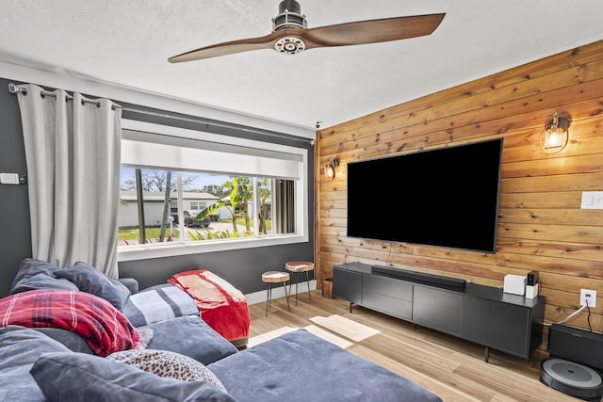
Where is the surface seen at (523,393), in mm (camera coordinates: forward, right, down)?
(1814, 1495, 1295)

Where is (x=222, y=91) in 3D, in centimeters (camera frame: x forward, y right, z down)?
(275, -80, -112)

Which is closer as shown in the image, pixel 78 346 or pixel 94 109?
pixel 78 346

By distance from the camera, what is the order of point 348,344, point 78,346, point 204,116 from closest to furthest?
point 78,346
point 348,344
point 204,116

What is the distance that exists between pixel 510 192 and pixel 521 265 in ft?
2.04

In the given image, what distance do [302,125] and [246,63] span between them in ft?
5.78

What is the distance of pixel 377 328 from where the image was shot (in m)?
2.83

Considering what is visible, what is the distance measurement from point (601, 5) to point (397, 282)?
2.44m

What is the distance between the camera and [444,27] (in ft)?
5.89

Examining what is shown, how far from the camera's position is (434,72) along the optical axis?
241 centimetres

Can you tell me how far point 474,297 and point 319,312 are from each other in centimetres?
170

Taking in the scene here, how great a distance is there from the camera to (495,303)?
6.86ft

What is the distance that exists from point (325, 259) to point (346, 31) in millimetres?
3278

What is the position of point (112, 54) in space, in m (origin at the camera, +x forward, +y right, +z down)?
(2.06, -1.45, -1.13)

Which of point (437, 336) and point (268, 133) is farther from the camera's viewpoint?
point (268, 133)

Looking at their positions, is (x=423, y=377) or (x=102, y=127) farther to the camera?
(x=102, y=127)

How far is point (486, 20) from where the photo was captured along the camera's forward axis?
1719 mm

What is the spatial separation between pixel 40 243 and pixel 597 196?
171 inches

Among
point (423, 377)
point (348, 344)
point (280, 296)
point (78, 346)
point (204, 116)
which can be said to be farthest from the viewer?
point (280, 296)

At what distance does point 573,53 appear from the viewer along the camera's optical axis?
2.03m

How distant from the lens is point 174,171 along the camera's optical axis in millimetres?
3105

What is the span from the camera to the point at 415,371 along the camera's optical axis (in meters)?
2.08

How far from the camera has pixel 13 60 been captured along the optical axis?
2.15 meters
